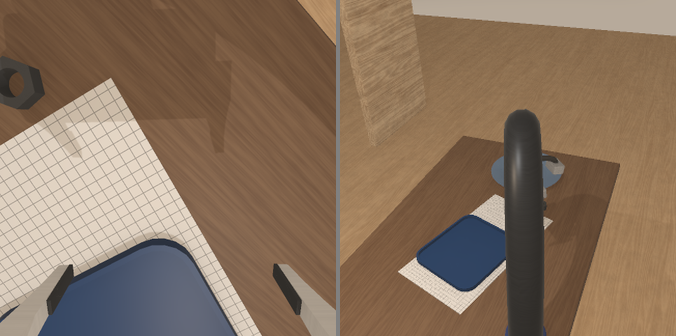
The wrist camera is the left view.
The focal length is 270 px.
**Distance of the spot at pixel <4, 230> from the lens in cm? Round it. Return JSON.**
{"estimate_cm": 23}

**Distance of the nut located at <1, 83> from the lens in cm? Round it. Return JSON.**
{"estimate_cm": 20}

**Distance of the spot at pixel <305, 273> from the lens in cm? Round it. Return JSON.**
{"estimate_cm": 24}

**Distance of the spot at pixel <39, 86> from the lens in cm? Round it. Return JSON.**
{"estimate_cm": 20}

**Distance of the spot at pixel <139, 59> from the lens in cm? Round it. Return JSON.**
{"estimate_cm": 20}

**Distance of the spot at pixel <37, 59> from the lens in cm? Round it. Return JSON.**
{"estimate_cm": 20}

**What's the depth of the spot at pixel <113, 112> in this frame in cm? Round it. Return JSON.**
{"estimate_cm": 21}

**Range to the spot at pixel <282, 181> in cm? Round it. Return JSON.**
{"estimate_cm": 22}

